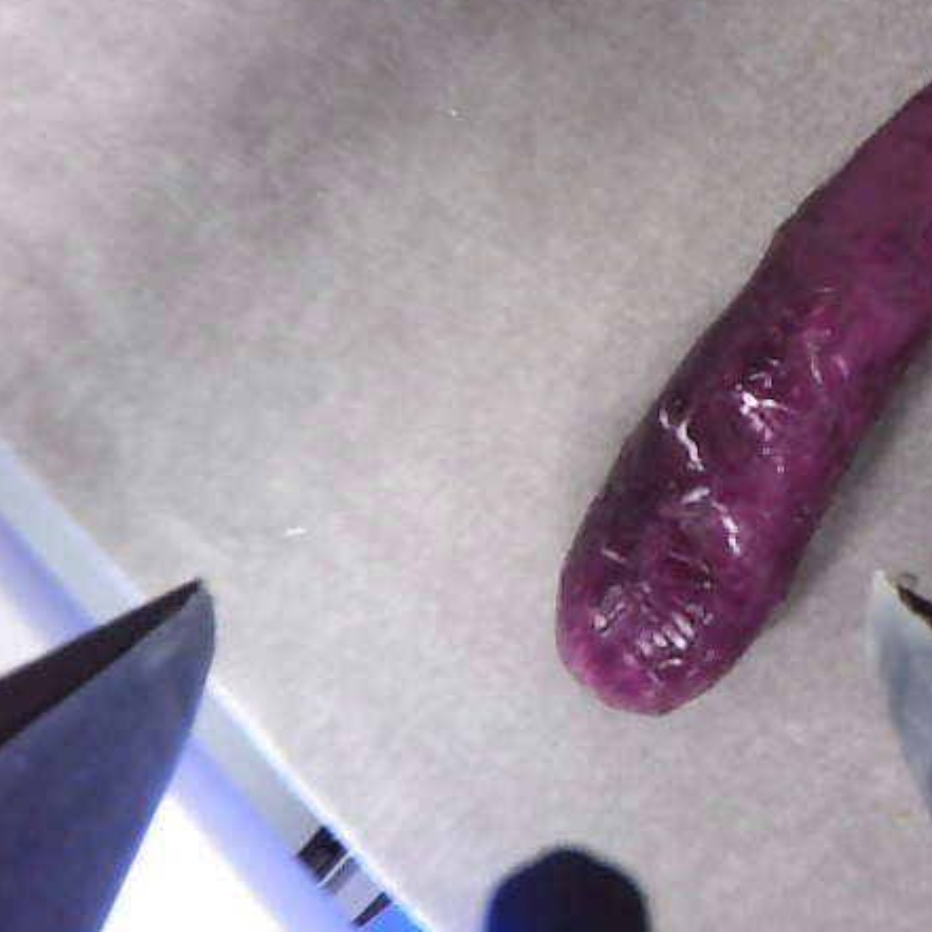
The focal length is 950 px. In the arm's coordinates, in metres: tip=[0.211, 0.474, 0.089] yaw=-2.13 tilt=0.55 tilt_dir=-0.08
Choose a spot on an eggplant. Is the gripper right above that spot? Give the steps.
Eggplant: at (709, 508)
Spot straight below the gripper: (605, 591)
Offset right in the picture: about 0.019 m
Offset up in the picture: about 0.015 m
Picture right, in the arm's axes = (cos(yaw), sin(yaw)) = (cos(-2.13), sin(-2.13)) = (-0.531, -0.848)
Picture up, in the arm's axes = (-sin(yaw), cos(yaw)) = (0.848, -0.531)
Move = offset right * picture right + offset up * picture up = 0.019 * (-0.531, -0.848) + 0.015 * (0.848, -0.531) = (0.003, -0.024) m
Target = tip + move = (0.211, 0.474) + (0.003, -0.024) = (0.214, 0.450) m
Distance to move = sqrt(0.003^2 + (-0.024)^2) = 0.024 m
Lined up (within 0.02 m)? 0.024 >= 0.02, so no
